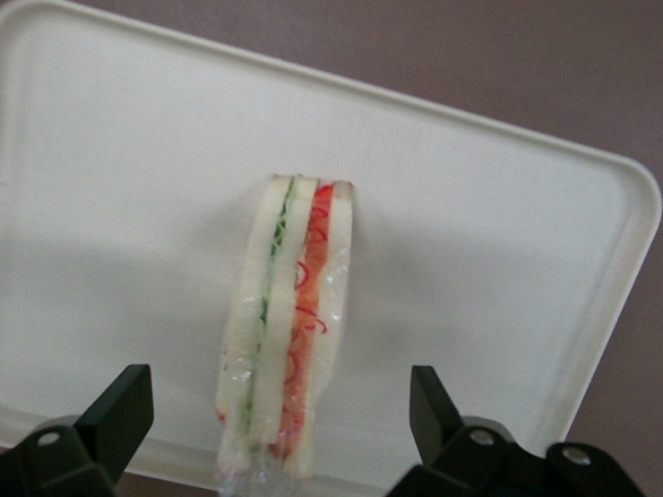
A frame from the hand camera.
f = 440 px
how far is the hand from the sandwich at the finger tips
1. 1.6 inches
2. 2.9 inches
1.
